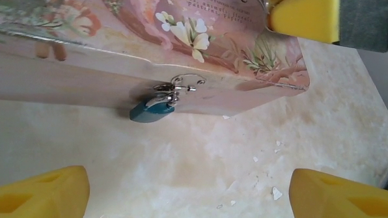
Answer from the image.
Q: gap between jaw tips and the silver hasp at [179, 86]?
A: roughly 6.8 centimetres
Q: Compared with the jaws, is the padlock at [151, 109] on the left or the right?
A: left
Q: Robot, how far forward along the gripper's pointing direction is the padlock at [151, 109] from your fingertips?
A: roughly 7.7 centimetres
